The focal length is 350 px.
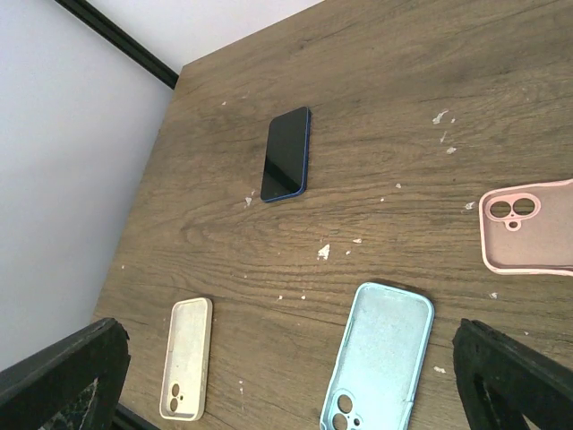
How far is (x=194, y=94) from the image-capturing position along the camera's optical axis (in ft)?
2.481

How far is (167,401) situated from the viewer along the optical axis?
47.1 centimetres

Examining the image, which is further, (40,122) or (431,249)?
(40,122)

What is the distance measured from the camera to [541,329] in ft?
0.874

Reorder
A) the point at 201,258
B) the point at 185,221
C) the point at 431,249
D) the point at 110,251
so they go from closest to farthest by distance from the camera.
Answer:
the point at 431,249, the point at 201,258, the point at 185,221, the point at 110,251

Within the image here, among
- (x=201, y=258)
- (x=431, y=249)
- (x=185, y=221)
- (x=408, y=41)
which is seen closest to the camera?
(x=431, y=249)

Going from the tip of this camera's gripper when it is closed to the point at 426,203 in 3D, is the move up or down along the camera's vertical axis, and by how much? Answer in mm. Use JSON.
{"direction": "up", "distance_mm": 46}

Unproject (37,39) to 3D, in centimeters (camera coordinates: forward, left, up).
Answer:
(66.3, 47.5, 33.6)

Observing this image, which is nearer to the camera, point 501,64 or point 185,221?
point 501,64

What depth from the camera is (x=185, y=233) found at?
0.588m

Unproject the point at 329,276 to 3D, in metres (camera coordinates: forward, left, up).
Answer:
(0.394, -0.051, -0.069)

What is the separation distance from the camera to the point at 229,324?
456 millimetres

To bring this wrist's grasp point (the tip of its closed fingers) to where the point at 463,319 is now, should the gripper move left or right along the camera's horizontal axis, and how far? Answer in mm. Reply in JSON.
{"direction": "right", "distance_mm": 45}

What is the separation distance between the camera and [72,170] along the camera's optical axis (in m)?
0.710

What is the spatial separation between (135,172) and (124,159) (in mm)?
39

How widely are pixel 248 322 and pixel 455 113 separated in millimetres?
342

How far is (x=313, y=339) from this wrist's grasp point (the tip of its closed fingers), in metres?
0.301

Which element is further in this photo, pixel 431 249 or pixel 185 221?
pixel 185 221

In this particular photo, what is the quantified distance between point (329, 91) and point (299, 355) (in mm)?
358

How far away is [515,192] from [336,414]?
0.862 ft

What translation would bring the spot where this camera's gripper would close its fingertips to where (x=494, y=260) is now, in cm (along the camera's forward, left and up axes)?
(20.4, -18.0, -0.5)

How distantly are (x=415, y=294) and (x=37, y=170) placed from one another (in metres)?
0.702

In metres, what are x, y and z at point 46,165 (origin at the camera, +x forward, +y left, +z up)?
(0.673, 0.464, 0.097)

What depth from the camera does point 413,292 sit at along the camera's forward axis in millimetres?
333

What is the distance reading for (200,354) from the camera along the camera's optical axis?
0.464 metres

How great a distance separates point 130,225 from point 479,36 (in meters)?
0.666

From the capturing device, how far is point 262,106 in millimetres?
591
